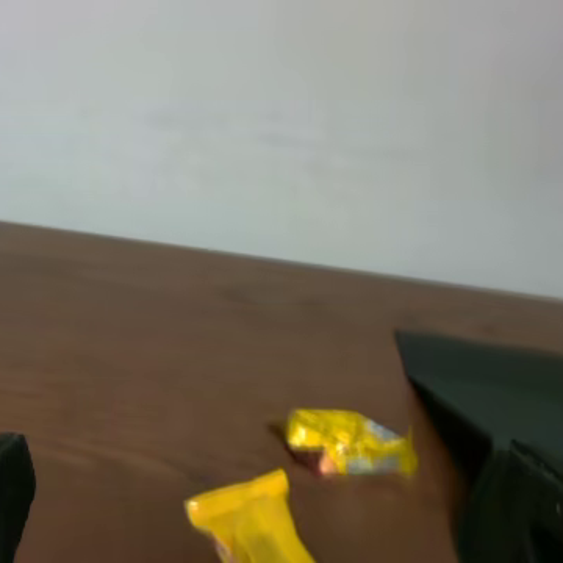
The longest visible dimension of the yellow snack packet near (357, 448) is 89 millimeters.
Side to side, the width of the yellow snack packet near (357, 448) is about 42 millimeters.
The distance from the camera to the yellow snack packet near (357, 448) is 350 millimeters.
